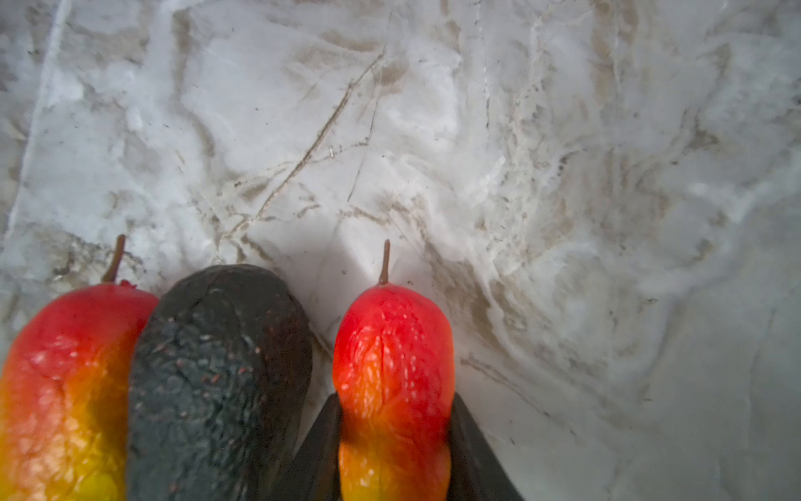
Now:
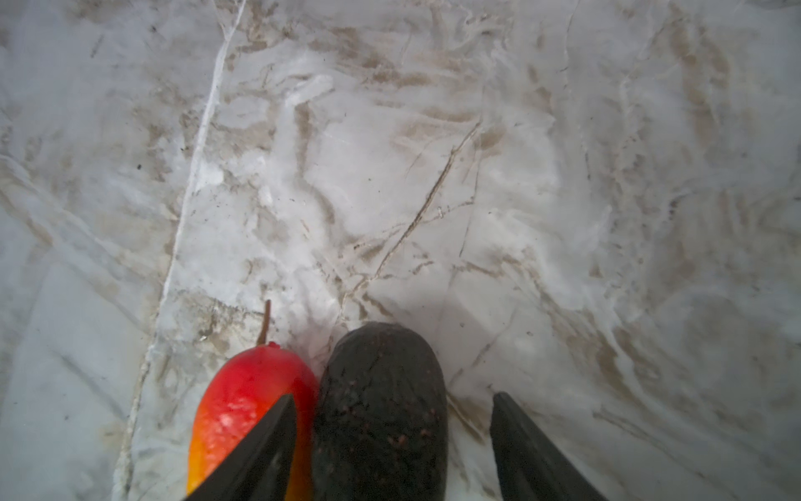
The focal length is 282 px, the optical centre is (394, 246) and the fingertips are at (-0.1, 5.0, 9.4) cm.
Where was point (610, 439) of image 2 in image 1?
[473, 384]
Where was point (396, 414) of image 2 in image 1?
[214, 354]
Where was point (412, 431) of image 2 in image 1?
[229, 371]
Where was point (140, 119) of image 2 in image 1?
out of view
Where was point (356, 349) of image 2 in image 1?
[187, 286]
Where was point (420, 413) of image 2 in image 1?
[243, 354]
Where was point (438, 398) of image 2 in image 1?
[276, 339]
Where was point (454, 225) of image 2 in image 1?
[345, 167]
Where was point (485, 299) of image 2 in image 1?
[370, 247]
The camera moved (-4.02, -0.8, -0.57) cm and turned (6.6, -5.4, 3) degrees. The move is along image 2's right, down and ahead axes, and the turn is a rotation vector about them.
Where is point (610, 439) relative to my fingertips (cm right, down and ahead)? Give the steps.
Same point in image 1: (473, 384)
Lens distortion: small
Without the rotation = (473, 384) rotated by (-6.6, 5.4, -3) degrees = (518, 427)
Disparity in x = 518 - 610 = -92 px
Pixels from centre = 518 - 394 = 124 px
Depth = (focal length * move right - pixels from centre * move ahead) / disparity = (282 * (-4.02) - 124 * (-0.57)) / (-92) = (-1133.64 - (-70.68)) / (-92) = -1062.96 / (-92) = 11.6 cm
Right of the camera ≈ 8.9 cm
Down from the camera ≈ 7.5 cm
From the fingertips = (right, down, depth) - fingertips = (8.9, 7.5, 11.6) - (-0.1, 5.0, 9.4) = (9.0, 2.5, 2.2) cm
Between the fingers? no
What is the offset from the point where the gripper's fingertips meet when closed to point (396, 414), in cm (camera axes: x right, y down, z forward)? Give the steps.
Same point in image 1: (214, 354)
Lens distortion: small
Without the rotation = (214, 354) rotated by (-6.6, 5.4, -3) degrees = (248, 395)
Disparity in x = 248 - 396 = -148 px
Pixels from centre = 248 - 394 = -146 px
Depth = (focal length * move right - pixels from centre * move ahead) / disparity = (282 * (-4.02) - (-146) * (-0.57)) / (-148) = (-1133.64 - 83.22) / (-148) = -1216.86 / (-148) = 8.2 cm
Right of the camera ≈ 0.1 cm
Down from the camera ≈ 4.6 cm
From the fingertips = (right, down, depth) - fingertips = (0.1, 4.6, 8.2) - (-0.1, 5.0, 9.4) = (0.2, -0.4, -1.2) cm
Between the fingers? yes
